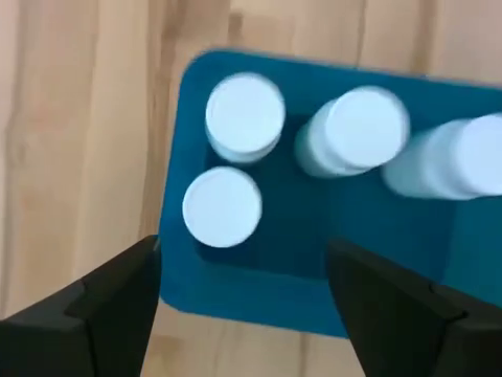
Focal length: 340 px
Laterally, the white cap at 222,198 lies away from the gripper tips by 0.7 cm to the left.
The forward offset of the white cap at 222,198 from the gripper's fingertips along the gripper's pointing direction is 4.0 cm.
